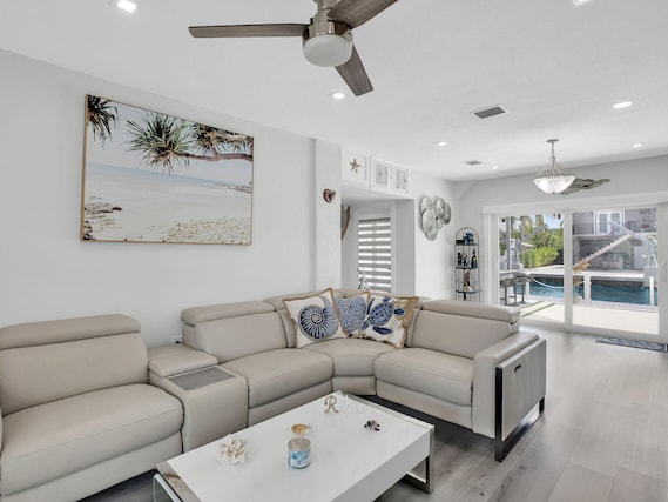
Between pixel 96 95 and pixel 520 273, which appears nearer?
pixel 96 95

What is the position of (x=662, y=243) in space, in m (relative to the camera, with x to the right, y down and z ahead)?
(4.37, -0.09, 4.98)

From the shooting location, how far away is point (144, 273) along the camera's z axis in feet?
9.40

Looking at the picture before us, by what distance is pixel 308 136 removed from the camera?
13.4ft

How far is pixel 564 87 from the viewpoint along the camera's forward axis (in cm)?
283

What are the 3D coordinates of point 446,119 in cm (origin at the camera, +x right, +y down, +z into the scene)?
(107, -125, 352)

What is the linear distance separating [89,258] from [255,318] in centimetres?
131

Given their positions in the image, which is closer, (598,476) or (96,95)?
(598,476)

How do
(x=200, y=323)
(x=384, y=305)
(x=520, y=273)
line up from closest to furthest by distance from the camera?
(x=200, y=323)
(x=384, y=305)
(x=520, y=273)

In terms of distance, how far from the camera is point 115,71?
8.35 ft

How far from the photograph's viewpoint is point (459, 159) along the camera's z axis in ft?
16.5

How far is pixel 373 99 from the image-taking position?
305cm

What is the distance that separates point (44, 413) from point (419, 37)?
290 cm

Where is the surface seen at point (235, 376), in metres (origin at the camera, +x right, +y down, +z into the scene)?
(-0.64, 0.81, 2.38)

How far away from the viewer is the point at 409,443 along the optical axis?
1791 mm

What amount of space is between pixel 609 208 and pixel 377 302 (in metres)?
4.16

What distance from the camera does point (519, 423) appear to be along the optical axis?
8.67 feet

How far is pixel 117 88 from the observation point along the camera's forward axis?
2.72 meters

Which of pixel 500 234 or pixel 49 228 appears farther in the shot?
pixel 500 234

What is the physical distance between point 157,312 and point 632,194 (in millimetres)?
5972

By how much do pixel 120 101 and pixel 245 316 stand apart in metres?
1.91

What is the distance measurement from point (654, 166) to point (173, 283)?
19.8 feet

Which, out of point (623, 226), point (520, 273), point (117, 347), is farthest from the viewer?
point (520, 273)
